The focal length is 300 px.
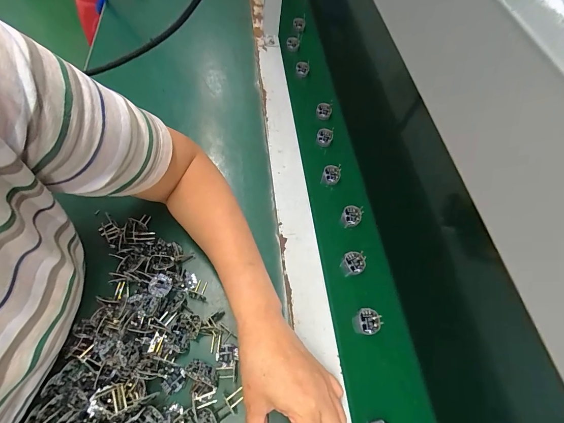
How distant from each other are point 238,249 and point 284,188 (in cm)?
15.1

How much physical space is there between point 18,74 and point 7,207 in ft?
0.291

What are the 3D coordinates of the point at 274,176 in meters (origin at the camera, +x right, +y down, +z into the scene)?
(-0.012, -0.053, 0.445)

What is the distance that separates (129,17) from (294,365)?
103.7 cm

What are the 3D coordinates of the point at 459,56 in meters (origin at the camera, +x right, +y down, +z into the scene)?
(0.174, -0.152, 0.292)

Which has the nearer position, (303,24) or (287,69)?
(287,69)

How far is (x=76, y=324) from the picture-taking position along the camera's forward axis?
30.7 cm

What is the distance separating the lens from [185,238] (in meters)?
0.380

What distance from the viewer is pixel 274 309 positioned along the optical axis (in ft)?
0.985

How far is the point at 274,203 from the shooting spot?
0.417 m

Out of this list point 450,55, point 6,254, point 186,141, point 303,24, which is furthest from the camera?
point 303,24

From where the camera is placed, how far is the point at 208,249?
1.082 feet

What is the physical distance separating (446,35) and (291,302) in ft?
1.000

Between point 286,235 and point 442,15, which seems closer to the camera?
point 442,15

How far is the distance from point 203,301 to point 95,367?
11.6cm

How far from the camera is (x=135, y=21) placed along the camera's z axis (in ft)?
2.860

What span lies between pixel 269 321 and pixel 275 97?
1.261 ft

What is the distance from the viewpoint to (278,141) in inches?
18.55

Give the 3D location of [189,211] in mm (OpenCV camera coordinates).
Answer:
(-105, 0, 337)

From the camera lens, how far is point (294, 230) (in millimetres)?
396

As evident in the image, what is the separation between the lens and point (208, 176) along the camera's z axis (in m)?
0.354

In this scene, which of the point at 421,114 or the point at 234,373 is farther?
the point at 421,114

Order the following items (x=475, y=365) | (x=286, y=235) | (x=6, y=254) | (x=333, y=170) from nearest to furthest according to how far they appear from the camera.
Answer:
(x=6, y=254)
(x=286, y=235)
(x=333, y=170)
(x=475, y=365)
